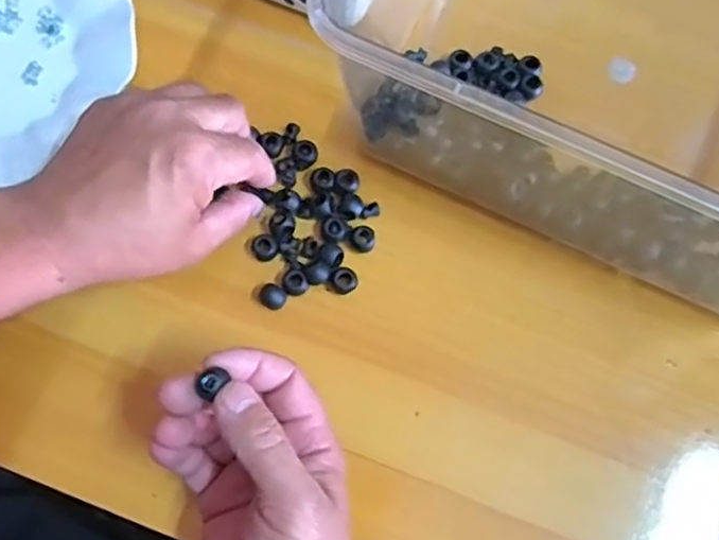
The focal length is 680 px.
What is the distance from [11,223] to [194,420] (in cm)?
12.2

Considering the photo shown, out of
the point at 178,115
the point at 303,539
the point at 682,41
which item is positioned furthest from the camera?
the point at 682,41

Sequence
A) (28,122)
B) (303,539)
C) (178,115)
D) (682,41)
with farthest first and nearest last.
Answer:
(682,41)
(28,122)
(178,115)
(303,539)

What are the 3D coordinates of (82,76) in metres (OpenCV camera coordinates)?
(-0.170, -0.118, 0.413)

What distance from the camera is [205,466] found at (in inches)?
12.92

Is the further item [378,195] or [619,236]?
[378,195]

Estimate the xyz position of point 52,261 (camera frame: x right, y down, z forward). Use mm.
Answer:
(-140, -4, 305)

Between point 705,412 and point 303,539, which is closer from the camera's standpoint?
point 303,539

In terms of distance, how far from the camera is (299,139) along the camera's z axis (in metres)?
0.410

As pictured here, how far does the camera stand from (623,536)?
1.200 feet

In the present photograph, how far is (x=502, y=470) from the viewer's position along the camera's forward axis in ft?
1.249

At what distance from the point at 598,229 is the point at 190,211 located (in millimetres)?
214

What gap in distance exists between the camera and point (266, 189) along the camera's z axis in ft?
1.288

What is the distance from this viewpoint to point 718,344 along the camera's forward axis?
393 millimetres

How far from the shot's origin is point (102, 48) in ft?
1.351

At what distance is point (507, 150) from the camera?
0.395 metres

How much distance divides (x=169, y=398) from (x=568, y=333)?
232mm

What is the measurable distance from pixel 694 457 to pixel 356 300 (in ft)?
0.662

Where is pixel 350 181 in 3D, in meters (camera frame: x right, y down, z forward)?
(-0.005, -0.052, 0.400)

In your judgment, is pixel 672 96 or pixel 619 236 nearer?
pixel 619 236

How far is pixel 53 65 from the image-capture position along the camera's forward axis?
1.363 feet

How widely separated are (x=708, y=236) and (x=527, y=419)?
0.491 feet

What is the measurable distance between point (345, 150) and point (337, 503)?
213 millimetres
